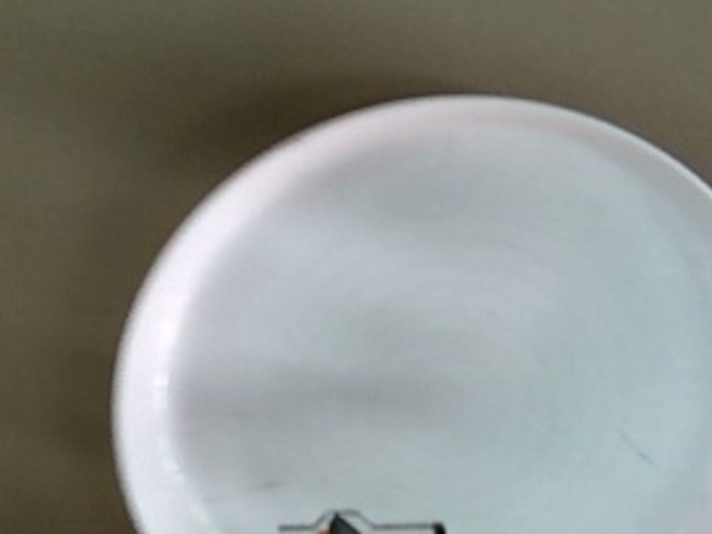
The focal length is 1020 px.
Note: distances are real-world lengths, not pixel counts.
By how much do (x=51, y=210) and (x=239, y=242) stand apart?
0.178 feet

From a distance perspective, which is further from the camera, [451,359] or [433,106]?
[451,359]

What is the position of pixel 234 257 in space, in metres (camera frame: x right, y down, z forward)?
(-0.033, -0.003, 0.274)

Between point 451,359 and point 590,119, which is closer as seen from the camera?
point 590,119

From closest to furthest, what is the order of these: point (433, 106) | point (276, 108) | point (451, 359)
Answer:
point (433, 106) → point (276, 108) → point (451, 359)

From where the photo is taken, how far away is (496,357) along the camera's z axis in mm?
289

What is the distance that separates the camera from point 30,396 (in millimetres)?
294

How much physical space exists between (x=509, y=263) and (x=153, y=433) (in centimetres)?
10.9

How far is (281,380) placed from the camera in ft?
0.952

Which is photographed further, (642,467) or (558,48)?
(642,467)

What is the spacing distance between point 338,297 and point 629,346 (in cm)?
8.2

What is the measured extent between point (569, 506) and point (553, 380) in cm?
4.0

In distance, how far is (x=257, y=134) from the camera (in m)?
0.271

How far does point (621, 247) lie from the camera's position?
27.7 cm

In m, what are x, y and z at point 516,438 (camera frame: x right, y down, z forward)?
(0.046, 0.049, 0.297)

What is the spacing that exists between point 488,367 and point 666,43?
0.328 feet

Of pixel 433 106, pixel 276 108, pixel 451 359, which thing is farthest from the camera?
pixel 451 359

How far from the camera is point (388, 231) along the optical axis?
27.7 centimetres

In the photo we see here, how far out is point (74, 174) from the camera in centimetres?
27.4

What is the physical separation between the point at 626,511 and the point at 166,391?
0.138 m

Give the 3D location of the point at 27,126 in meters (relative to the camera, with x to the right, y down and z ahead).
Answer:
(-0.090, -0.038, 0.270)

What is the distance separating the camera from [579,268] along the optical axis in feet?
0.920

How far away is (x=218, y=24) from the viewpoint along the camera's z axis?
26.2 centimetres
